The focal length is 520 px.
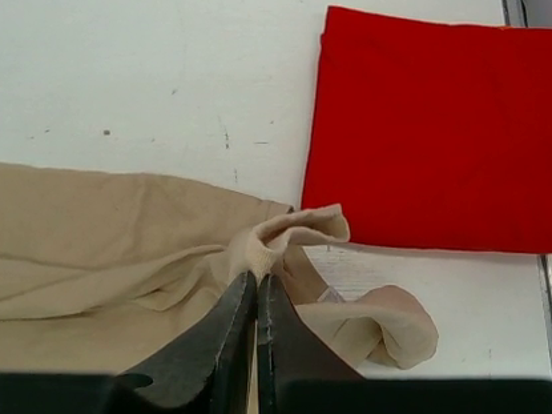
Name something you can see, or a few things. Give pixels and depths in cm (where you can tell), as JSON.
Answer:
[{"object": "folded red t-shirt", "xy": [459, 128], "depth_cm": 43.1}, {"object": "bunched cloth", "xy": [286, 234]}]

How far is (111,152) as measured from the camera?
0.487 m

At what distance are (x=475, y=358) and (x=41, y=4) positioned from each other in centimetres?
53.1

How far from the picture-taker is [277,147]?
1.605ft

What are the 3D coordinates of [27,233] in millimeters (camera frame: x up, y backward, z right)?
(-24, -468, -224)

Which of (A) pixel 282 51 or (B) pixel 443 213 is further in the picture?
(A) pixel 282 51

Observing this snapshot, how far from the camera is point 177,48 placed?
1.681ft

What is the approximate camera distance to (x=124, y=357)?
0.444m

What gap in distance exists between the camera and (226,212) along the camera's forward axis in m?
0.471

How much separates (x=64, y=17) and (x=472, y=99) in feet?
1.291

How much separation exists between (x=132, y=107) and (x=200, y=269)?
174 mm

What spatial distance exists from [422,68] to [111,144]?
0.946ft

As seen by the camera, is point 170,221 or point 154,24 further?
point 154,24

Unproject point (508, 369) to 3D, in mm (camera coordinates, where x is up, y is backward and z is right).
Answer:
(-142, -447, 204)

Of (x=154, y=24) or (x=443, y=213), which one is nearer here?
(x=443, y=213)

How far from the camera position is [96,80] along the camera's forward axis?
1.652 ft

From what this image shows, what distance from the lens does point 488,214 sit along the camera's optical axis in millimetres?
411

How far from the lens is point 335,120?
45.4 centimetres
